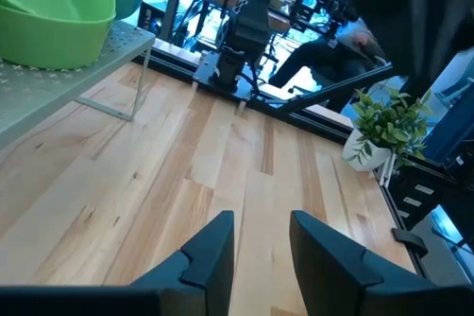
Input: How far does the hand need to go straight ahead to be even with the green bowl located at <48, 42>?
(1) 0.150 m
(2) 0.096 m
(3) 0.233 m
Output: (1) 0.150 m
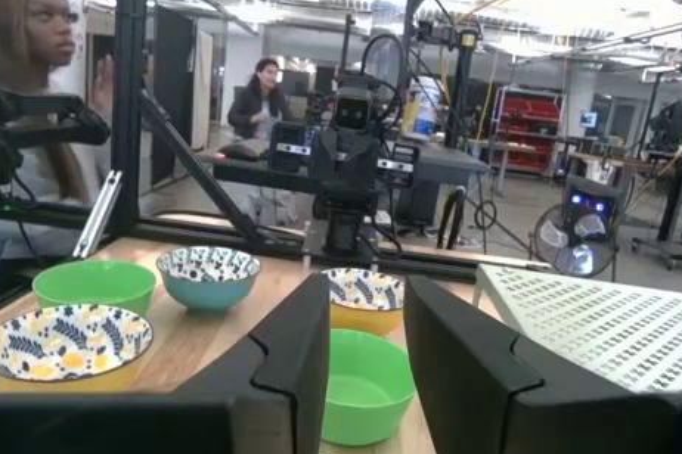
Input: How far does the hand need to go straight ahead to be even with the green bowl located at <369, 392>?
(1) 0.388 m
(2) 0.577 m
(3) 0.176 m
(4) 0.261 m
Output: (4) 0.261 m
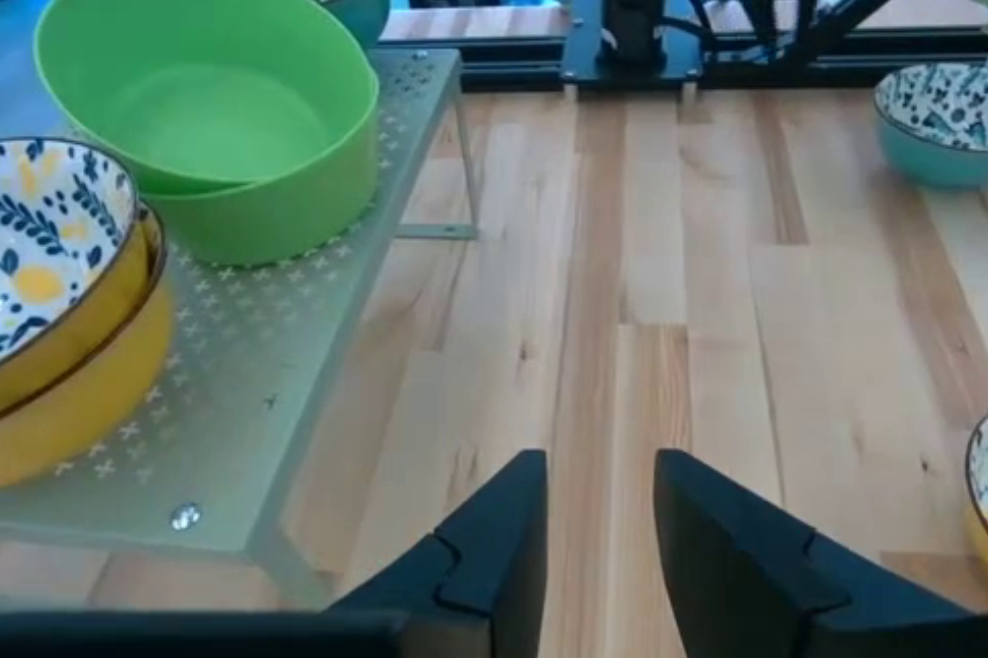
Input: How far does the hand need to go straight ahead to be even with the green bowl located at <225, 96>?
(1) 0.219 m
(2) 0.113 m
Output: (1) 0.219 m
